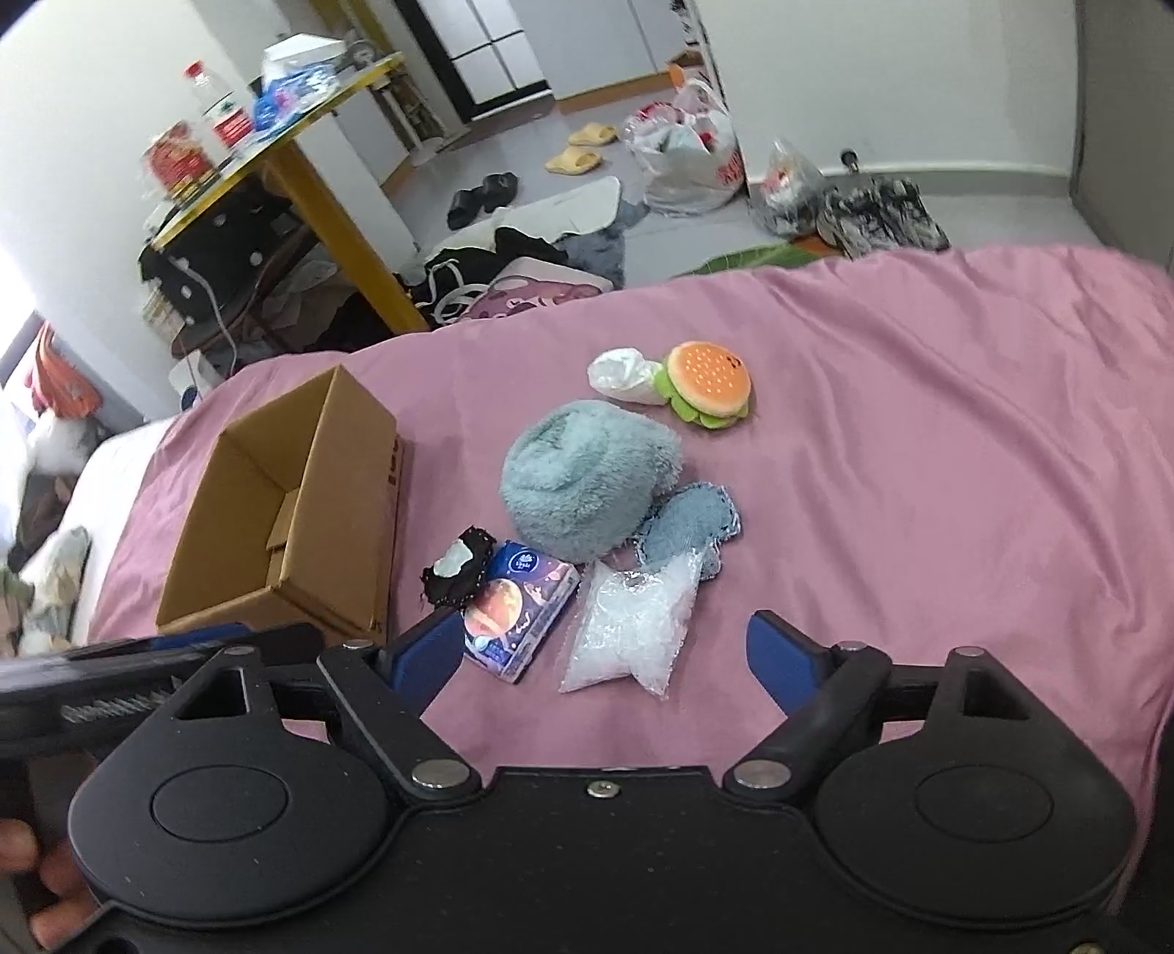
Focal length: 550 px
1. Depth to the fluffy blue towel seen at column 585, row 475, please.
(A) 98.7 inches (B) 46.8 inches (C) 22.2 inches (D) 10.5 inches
D
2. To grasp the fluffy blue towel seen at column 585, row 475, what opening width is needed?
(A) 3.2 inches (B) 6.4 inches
A
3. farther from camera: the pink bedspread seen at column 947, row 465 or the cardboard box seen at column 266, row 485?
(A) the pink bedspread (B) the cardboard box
B
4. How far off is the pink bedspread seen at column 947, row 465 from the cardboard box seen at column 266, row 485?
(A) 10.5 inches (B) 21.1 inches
B
